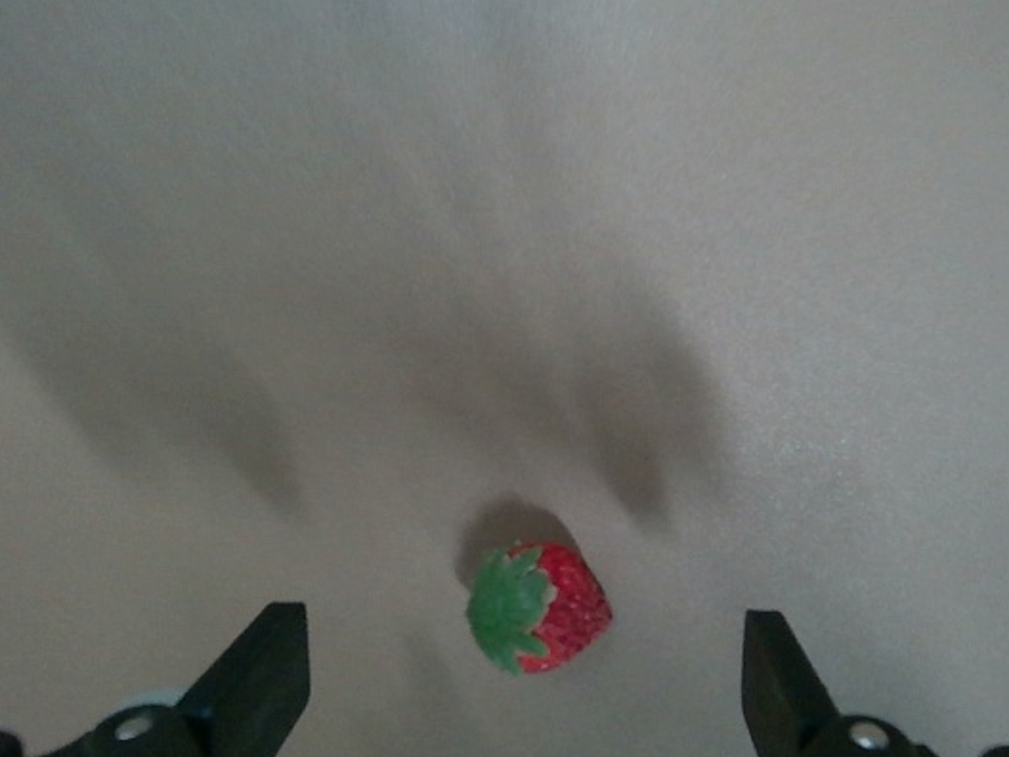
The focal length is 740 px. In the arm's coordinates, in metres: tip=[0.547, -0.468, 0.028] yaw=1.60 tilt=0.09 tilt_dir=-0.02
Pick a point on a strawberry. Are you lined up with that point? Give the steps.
Strawberry: at (539, 606)
Spot straight below the gripper: (529, 628)
Offset right in the picture ≈ 0.003 m
Offset up in the picture ≈ 0.005 m
Picture right, in the arm's axes = (cos(yaw), sin(yaw)) = (cos(1.60), sin(1.60)) = (-0.029, 1.000)
Picture up, in the arm's axes = (-sin(yaw), cos(yaw)) = (-1.000, -0.029)
Move = offset right × picture right + offset up × picture up = 0.003 × (-0.029, 1.000) + 0.005 × (-1.000, -0.029) = (-0.005, 0.003) m
Goal = tip + move = (0.547, -0.468) + (-0.005, 0.003) = (0.542, -0.465) m
Distance to move = √((-0.005)² + 0.003²) = 0.006 m
Lined up (within 0.02 m)? 0.006 < 0.02, so yes
